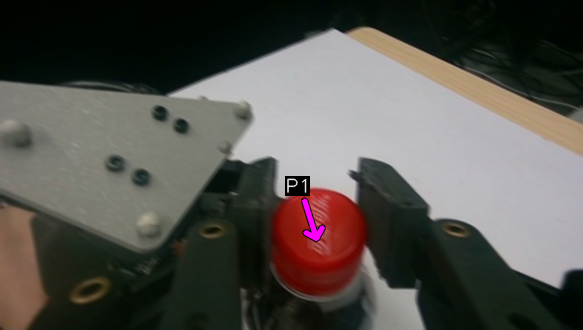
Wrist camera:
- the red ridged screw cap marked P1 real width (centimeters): 2.8
